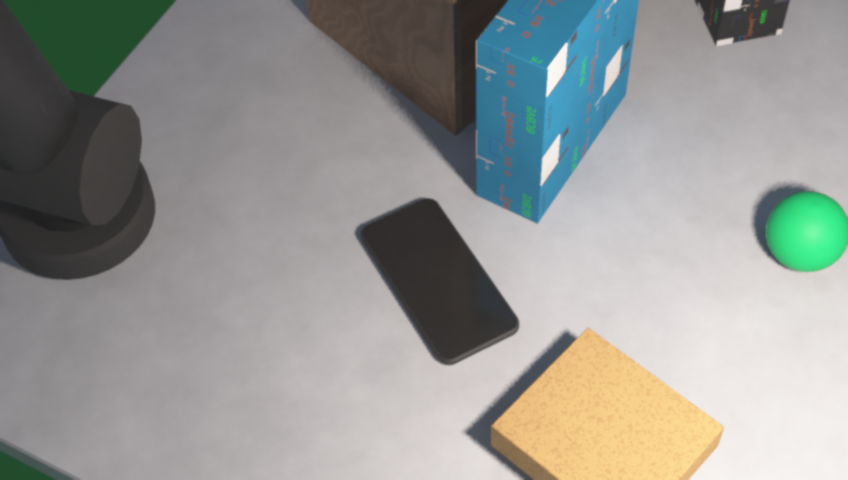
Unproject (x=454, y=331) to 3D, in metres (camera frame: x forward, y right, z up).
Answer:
(1.091, 0.025, -0.074)

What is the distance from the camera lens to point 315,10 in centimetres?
127.9

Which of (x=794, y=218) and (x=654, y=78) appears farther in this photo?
(x=654, y=78)

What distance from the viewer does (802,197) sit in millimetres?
1089

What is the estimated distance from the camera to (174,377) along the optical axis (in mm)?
1084

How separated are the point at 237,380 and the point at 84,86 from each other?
1.267m

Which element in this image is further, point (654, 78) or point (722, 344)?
point (654, 78)

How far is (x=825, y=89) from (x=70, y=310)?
0.701 m

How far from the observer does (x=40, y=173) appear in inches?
41.32

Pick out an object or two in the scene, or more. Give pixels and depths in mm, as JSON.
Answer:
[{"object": "phone", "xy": [439, 281], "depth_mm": 1119}, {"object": "ball", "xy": [807, 231], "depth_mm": 1073}]

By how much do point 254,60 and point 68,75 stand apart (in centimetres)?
105.7

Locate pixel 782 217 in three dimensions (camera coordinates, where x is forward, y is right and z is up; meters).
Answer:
(1.087, 0.289, 0.018)

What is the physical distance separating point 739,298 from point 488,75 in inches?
11.12

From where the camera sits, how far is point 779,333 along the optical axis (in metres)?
1.090

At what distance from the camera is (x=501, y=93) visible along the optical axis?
104.9 cm

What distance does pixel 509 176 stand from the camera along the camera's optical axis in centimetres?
112.8

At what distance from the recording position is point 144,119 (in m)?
1.240

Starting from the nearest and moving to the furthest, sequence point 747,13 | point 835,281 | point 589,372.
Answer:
point 589,372 → point 835,281 → point 747,13
